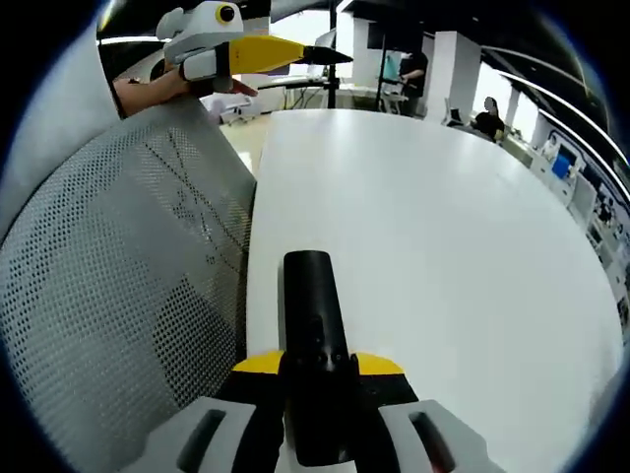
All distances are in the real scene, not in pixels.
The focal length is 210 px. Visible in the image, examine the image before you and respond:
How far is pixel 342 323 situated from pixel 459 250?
0.522 feet

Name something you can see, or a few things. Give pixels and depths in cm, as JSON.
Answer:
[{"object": "white table", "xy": [443, 236], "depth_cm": 20.2}, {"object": "black remote control", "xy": [315, 330], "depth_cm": 11.8}]

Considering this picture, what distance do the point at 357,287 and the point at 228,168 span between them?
0.208 m

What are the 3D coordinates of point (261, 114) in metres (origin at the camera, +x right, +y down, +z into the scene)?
(-1.025, -2.521, 3.140)

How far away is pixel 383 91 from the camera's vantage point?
1.522 meters

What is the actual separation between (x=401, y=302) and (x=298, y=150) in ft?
1.010

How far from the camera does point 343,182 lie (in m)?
0.265

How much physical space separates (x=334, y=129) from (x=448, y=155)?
0.946 ft

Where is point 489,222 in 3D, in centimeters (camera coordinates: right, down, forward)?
(25.6, -4.3, 22.6)

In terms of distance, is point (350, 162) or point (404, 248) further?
point (350, 162)

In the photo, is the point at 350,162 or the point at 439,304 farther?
the point at 350,162

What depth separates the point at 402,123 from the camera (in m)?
0.556

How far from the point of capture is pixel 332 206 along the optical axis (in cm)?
23.0

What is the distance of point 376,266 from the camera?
0.176 metres

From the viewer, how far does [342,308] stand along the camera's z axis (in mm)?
150

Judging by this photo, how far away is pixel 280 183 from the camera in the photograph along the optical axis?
261mm

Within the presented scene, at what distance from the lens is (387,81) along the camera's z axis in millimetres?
1301
